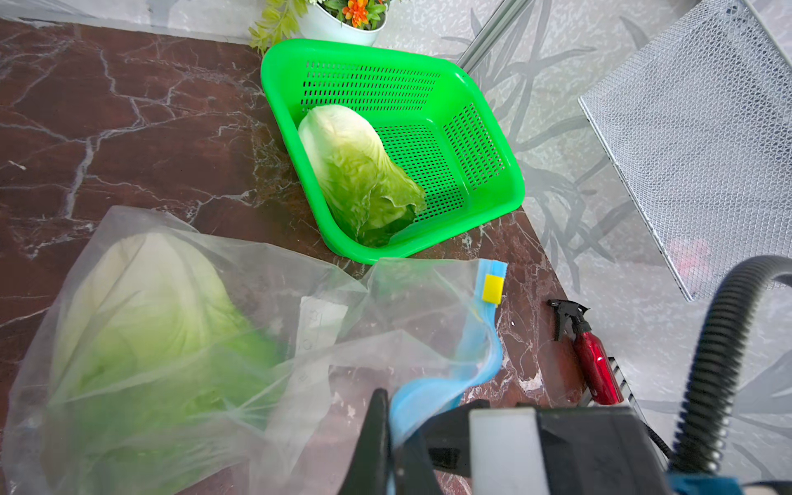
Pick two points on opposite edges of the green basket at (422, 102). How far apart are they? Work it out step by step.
Actual size ≈ 26.7 cm
Edge pixels: (357, 45), (437, 243)
Size in pixels = √((437 − 357)² + (243 − 45)²) = 214 px
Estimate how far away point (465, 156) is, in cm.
53.2
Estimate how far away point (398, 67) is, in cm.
41.8
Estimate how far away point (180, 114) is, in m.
0.326
